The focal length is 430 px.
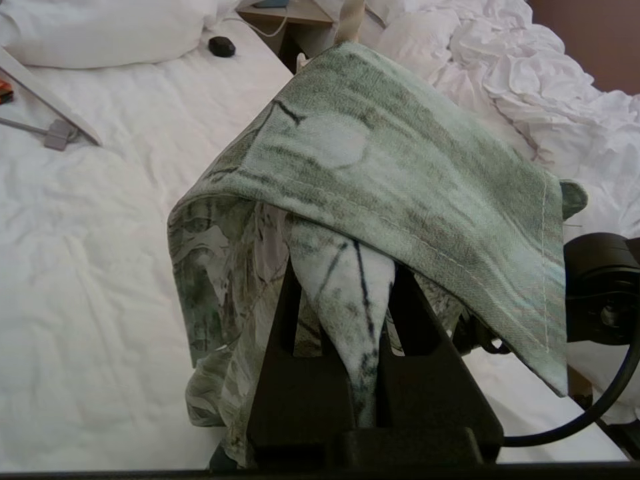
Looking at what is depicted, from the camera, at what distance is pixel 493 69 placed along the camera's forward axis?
1.353 meters

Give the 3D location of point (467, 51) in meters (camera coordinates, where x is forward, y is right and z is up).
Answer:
(1.371, 0.462, 0.594)

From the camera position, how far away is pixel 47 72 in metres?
0.769

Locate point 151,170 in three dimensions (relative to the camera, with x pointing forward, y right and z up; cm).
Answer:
(67.7, -27.1, 11.2)

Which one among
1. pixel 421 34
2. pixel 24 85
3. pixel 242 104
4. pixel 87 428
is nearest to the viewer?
pixel 87 428

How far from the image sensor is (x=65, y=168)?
633 mm

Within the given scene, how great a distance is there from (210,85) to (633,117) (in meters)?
1.372

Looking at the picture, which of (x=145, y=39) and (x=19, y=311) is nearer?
(x=19, y=311)

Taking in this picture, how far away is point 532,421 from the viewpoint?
1.954 ft

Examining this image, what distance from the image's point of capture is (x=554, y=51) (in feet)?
5.009

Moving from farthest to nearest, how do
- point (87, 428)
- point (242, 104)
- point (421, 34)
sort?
point (421, 34), point (242, 104), point (87, 428)

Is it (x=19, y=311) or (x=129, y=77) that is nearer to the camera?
(x=19, y=311)

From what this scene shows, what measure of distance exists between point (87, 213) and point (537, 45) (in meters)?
1.591

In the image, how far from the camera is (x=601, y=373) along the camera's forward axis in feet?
3.567

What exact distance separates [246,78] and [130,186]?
0.443 m

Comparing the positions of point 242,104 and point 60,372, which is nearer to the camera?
point 60,372

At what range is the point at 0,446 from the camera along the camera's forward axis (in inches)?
14.55

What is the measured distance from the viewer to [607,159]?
115.1 cm

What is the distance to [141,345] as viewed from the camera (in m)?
0.475

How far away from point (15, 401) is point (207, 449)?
0.192 m

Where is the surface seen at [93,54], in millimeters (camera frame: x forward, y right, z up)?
(795, -432, 353)

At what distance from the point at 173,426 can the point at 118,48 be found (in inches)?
28.72

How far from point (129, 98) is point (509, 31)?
134.3 centimetres
